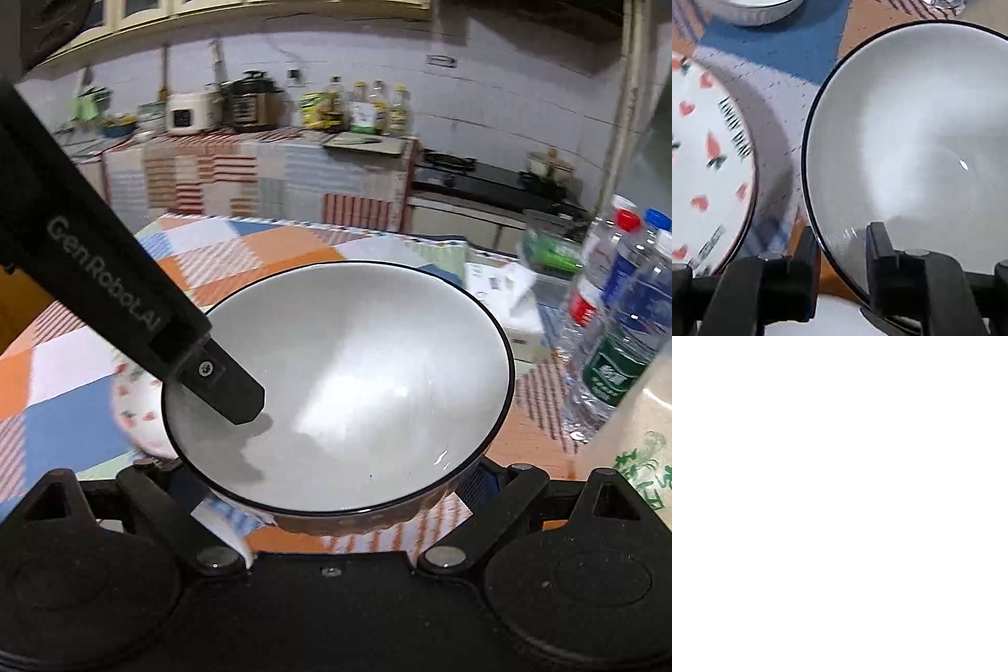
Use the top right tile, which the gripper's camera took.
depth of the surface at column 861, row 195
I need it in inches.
About 6.7 in.
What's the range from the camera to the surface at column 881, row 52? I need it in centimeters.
About 16.3 cm.
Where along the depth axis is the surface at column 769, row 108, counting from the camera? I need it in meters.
About 0.368 m.
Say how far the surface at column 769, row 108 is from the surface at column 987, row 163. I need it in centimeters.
About 22.6 cm.
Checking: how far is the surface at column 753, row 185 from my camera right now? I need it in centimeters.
About 28.9 cm.
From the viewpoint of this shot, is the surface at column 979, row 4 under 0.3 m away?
No.
